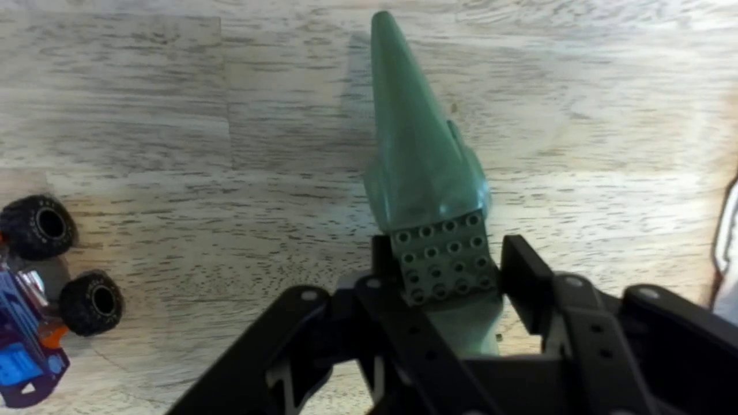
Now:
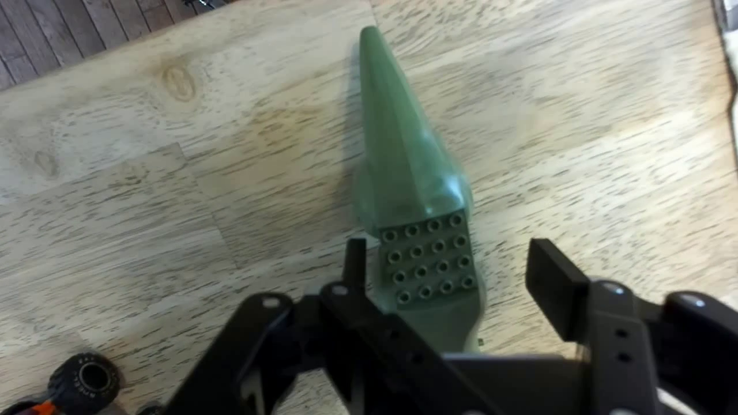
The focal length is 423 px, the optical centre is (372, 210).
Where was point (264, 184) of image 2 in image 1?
[291, 95]
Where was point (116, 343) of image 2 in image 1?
[82, 199]
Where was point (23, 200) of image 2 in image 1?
[34, 15]
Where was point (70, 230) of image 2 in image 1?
[74, 66]
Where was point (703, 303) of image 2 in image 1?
on the gripper
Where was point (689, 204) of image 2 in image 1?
[661, 260]
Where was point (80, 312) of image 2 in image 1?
[55, 154]
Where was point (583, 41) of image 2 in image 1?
[634, 75]
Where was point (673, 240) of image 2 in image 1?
hidden
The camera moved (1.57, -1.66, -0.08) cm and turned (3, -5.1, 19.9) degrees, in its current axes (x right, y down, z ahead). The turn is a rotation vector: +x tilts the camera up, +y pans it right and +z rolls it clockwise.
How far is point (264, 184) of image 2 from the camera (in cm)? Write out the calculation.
In image 1: (291, 95)
Lens distortion: small
Corrected for the turn = (291, 95) rotated by (-3, 5.1, -19.9) degrees = (300, 147)
Shift in y = 147 - 184 = -37 px
Pixels from centre = 147 - 210 = -63 px
Depth = (focal length * move down - pixels from centre * move ahead) / shift = (423 * (-1.66) - (-63) * (-0.08)) / (-37) = (-702.18 - 5.04) / (-37) = -707.22 / (-37) = 19.1 cm
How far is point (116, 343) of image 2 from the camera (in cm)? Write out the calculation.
In image 1: (82, 199)
Lens distortion: small
Corrected for the turn = (82, 199) rotated by (-3, 5.1, -19.9) degrees = (149, 309)
Shift in y = 309 - 343 = -34 px
Pixels from centre = 309 - 210 = 99 px
Depth = (focal length * move down - pixels from centre * move ahead) / shift = (423 * (-1.66) - 99 * (-0.08)) / (-34) = (-702.18 - (-7.92)) / (-34) = -694.26 / (-34) = 20.4 cm
